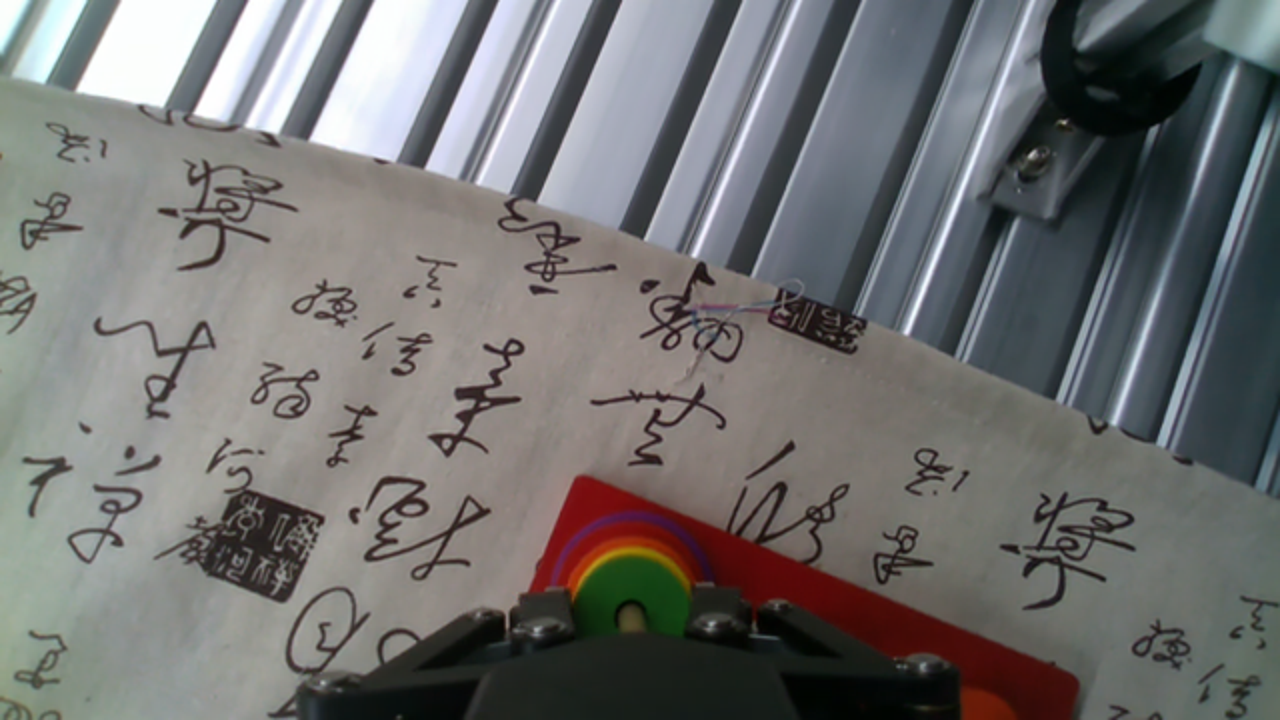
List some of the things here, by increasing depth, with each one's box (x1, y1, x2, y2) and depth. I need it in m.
- rainbow stacking ring: [552, 510, 714, 636]; 0.223 m
- black ring: [1040, 0, 1200, 136]; 0.283 m
- red board: [530, 476, 1078, 720]; 0.294 m
- metal bracket: [990, 104, 1106, 220]; 0.313 m

